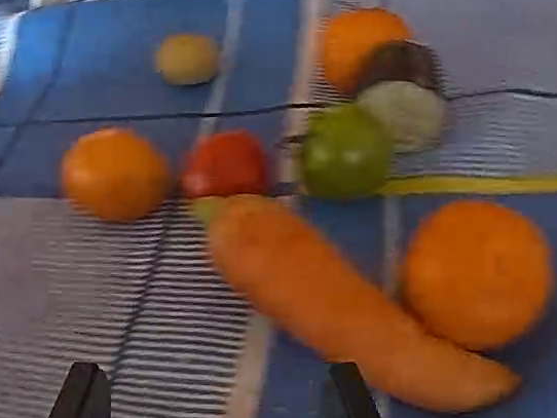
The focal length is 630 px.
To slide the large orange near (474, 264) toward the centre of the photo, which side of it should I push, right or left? right
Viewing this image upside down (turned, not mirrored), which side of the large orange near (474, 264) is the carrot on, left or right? right
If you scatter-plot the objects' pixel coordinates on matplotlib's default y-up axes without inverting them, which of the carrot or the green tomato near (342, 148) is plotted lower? the green tomato
